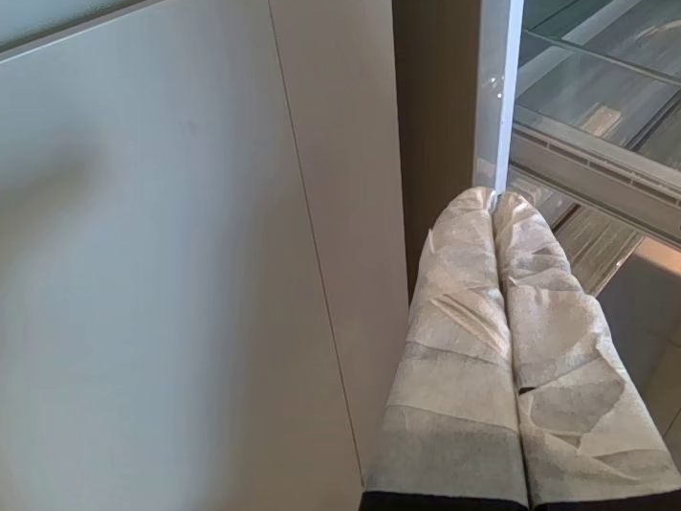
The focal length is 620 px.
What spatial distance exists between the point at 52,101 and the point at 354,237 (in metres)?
0.16

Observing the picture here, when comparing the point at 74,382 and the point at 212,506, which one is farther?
the point at 212,506

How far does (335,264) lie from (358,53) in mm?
103

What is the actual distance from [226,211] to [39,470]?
4.28 inches

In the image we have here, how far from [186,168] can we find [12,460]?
0.11 meters

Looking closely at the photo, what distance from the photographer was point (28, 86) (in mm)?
169

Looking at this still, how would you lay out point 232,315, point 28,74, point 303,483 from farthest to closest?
point 303,483 > point 232,315 > point 28,74

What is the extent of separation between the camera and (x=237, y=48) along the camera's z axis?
0.21 meters

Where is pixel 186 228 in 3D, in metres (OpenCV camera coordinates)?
(-0.052, -0.010, 0.227)

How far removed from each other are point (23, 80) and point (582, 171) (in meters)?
0.33

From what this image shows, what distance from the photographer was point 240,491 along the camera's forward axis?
0.34 m

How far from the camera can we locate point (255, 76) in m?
0.22

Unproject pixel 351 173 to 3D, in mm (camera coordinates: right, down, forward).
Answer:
(6, -37, 281)

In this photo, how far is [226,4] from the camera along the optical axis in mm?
195

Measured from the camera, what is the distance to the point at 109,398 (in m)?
0.24

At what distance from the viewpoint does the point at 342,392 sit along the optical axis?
1.215 ft

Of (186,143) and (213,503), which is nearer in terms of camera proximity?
(186,143)

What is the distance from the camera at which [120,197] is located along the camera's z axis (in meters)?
0.20

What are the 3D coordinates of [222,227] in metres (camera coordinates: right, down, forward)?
(-0.042, -0.010, 0.239)

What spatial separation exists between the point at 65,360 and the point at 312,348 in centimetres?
13.0

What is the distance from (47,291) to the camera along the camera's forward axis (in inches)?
7.91

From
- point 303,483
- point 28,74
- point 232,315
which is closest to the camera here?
point 28,74

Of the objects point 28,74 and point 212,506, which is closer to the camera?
point 28,74
